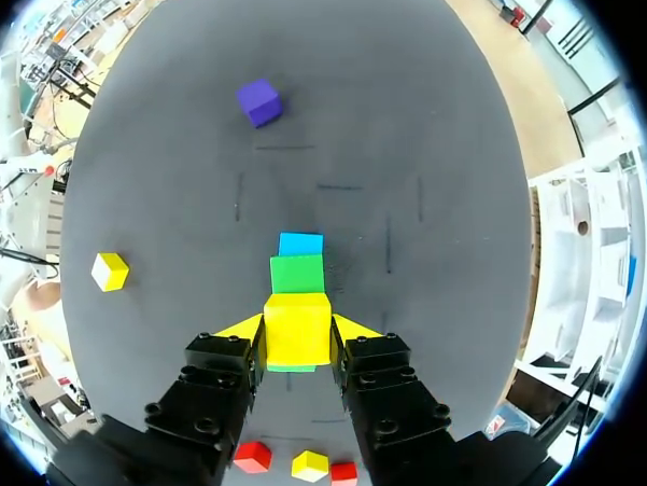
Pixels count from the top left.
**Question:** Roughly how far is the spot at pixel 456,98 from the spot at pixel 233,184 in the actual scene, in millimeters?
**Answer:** 276 millimeters.

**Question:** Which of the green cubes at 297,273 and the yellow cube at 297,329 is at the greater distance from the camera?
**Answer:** The green cubes.

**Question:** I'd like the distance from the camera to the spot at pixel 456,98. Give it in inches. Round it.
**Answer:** 8 inches.

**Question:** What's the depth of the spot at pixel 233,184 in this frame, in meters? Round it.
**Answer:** 0.19 meters.

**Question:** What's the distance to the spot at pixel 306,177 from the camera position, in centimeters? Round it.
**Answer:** 19 centimeters.

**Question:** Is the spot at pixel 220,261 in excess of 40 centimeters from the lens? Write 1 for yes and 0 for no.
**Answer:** 0

